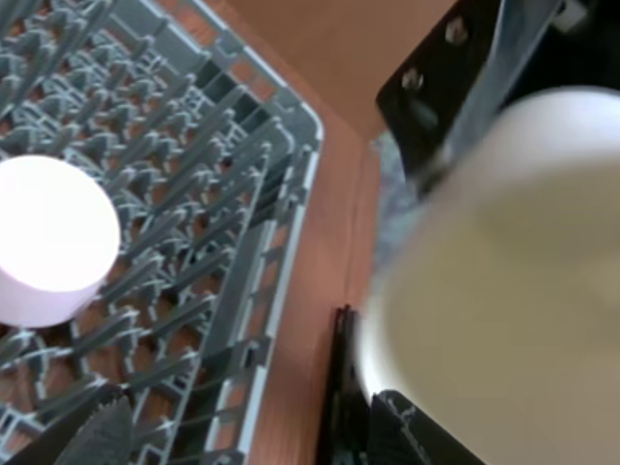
What's the camera depth reading for the point at (x=167, y=192)? Answer: 0.511 meters
Estimate how far the point at (x=167, y=192) lies from the point at (x=289, y=367) in the physical scene. Answer: 0.219 meters
Would the point at (x=359, y=415) be farther from the viewpoint than the point at (x=25, y=196)? Write 1 for yes and 0 for no. Answer: 1
How far is it from the point at (x=619, y=163) over to the point at (x=246, y=255)? Answer: 0.417 meters
